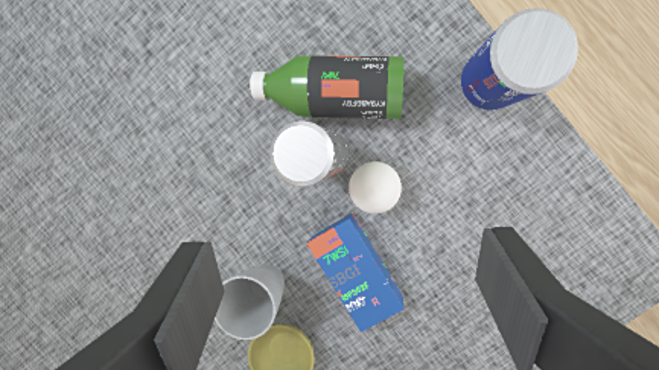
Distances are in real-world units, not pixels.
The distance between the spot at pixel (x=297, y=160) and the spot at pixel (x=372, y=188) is 10 cm.
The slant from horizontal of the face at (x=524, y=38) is 0 degrees.
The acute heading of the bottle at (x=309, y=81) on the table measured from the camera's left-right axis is 2 degrees.
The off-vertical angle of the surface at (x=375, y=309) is 90 degrees.
